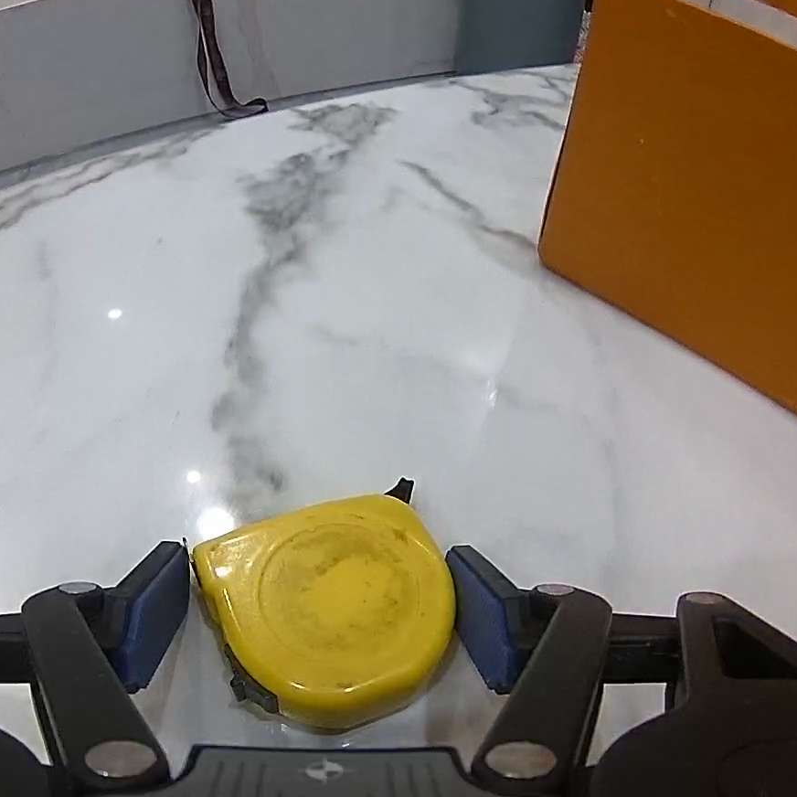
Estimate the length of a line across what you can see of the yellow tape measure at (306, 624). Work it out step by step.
Physical size ≈ 4.4 cm
Edge pixels: (224, 652), (451, 576)
Size in the image = √((451 − 224)² + (652 − 576)²) = 239 px
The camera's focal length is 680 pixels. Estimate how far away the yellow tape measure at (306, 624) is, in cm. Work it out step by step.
Depth = focal length × physical size ÷ size in the image = 680 × 4.4 ÷ 239 = 12.5 cm
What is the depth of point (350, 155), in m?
0.304
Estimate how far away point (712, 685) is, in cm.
6.7
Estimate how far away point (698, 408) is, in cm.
20.3
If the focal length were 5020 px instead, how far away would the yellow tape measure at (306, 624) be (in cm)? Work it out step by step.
Depth = focal length × physical size ÷ size in the image = 5020 × 4.4 ÷ 239 = 92.4 cm
